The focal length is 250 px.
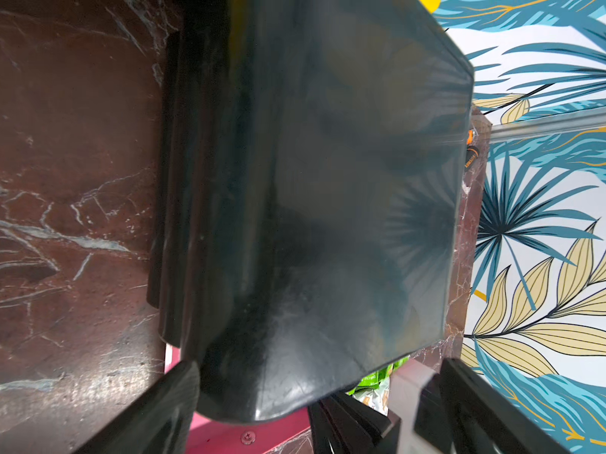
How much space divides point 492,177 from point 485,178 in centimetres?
5.8

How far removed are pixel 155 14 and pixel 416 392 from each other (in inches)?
13.42

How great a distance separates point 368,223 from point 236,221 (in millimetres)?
72

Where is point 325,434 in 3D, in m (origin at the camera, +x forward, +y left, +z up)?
(0.213, -0.019, -0.163)

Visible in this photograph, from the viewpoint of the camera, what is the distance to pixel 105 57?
0.21 meters

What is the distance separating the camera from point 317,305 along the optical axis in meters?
0.12

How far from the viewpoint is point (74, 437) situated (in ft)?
0.71

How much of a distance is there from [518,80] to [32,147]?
76.0 centimetres

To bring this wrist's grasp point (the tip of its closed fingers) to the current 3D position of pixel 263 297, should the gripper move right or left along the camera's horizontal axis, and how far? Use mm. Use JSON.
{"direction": "left", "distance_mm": 22}

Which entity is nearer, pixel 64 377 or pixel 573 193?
pixel 64 377

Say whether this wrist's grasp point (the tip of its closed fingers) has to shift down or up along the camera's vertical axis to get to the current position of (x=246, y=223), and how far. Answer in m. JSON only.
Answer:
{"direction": "up", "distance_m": 0.051}

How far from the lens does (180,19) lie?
0.23 metres

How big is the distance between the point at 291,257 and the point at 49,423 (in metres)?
0.25

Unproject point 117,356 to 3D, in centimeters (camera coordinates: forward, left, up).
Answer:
(22.8, 15.9, -10.4)

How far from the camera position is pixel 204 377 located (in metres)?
0.10

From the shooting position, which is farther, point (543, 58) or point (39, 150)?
point (543, 58)

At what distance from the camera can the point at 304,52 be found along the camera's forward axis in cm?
10.9

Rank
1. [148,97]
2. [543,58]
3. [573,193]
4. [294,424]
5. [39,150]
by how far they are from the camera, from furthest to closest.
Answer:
[573,193] → [543,58] → [294,424] → [148,97] → [39,150]

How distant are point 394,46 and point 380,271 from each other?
12.1 centimetres

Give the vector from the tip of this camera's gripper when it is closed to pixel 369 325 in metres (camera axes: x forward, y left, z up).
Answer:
(0.044, -0.031, -0.001)

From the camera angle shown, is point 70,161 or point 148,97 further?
point 148,97

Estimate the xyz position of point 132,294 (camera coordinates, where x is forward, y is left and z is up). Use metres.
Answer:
(0.231, 0.148, -0.056)

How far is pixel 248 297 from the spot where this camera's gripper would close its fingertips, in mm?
37

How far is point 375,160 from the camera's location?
140mm

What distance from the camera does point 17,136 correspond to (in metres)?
0.18

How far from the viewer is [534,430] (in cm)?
5.8

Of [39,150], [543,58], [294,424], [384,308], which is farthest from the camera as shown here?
[543,58]
